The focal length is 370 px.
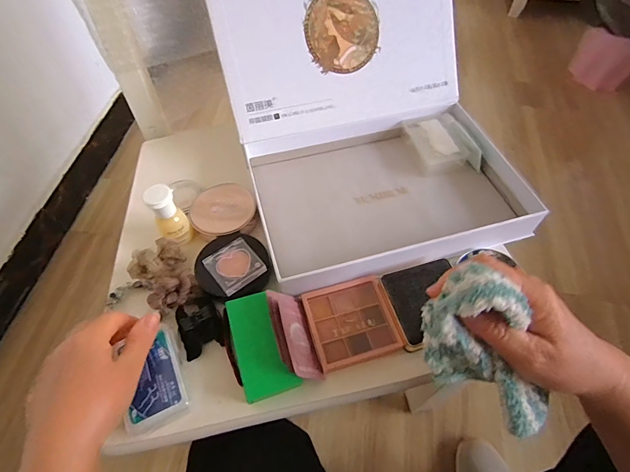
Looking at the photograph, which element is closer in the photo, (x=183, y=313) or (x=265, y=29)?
(x=183, y=313)

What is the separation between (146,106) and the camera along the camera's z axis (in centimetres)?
48.6

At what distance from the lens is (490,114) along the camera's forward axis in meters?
1.178

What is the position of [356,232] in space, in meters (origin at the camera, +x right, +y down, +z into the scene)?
(0.048, -0.004, 0.417)

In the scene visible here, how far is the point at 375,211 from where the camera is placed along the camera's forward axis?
16.89 inches

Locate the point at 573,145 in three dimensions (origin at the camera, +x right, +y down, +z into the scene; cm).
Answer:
(78.9, -27.7, 110.3)

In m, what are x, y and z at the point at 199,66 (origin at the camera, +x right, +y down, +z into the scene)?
(-0.174, -0.256, 0.556)

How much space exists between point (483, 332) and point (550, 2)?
155.5cm

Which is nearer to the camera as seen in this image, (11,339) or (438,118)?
(438,118)

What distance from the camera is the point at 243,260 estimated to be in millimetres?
361

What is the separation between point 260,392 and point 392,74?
0.389 metres

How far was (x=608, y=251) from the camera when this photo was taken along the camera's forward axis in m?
0.869

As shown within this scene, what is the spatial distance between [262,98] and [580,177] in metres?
1.006

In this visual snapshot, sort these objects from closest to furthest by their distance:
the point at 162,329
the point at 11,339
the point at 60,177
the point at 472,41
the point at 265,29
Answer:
1. the point at 162,329
2. the point at 265,29
3. the point at 11,339
4. the point at 60,177
5. the point at 472,41

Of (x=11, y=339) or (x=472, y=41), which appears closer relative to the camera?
(x=11, y=339)

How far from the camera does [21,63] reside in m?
0.776

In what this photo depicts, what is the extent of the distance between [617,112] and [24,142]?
159.5 cm

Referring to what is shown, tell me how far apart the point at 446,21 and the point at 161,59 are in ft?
1.276

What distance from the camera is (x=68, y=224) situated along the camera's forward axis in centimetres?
92.1

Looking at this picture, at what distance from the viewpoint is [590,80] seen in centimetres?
114.1

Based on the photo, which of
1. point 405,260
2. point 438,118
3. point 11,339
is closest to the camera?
point 405,260

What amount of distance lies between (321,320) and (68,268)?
79.2 cm

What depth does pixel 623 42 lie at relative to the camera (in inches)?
40.05
